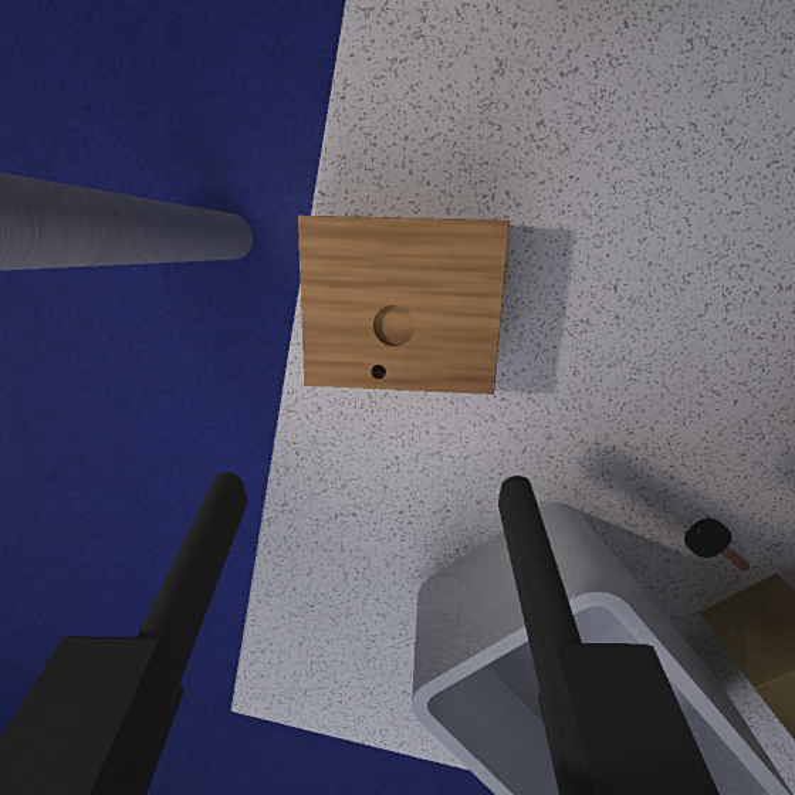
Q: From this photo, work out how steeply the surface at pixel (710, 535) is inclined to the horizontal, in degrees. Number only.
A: 1
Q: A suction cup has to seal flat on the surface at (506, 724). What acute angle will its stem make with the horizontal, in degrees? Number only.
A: 0
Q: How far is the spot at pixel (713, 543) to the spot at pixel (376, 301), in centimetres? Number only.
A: 25
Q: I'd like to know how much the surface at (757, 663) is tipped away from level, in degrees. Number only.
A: 90
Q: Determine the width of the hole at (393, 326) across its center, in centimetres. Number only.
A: 2
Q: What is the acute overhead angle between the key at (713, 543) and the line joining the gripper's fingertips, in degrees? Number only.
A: 36
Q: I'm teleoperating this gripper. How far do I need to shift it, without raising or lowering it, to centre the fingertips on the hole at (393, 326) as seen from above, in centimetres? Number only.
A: 3
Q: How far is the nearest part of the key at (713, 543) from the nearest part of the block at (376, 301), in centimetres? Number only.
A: 16
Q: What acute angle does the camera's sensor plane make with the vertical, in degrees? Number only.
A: 72
